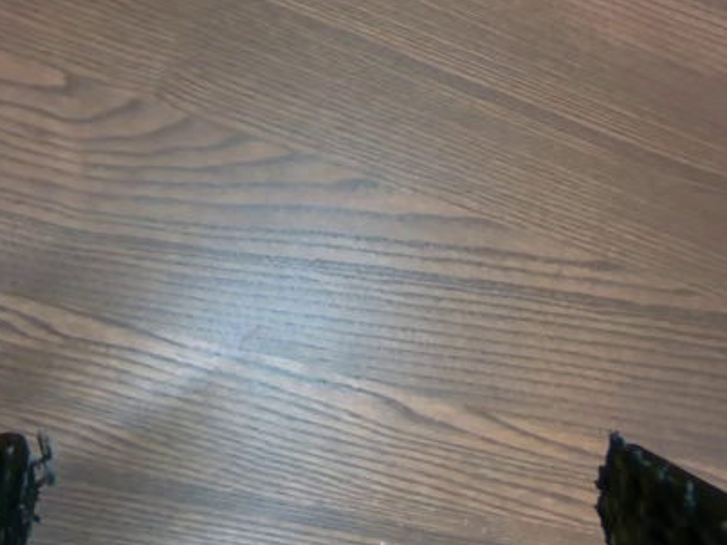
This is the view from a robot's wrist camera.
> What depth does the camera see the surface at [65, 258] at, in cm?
29.3 cm.
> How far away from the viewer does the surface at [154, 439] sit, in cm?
29.4 cm.
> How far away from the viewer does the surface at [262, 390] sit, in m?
0.318 m.
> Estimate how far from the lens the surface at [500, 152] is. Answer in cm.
40.1 cm.
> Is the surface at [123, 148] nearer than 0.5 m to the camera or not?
Yep.
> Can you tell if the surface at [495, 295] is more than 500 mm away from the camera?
Nope.
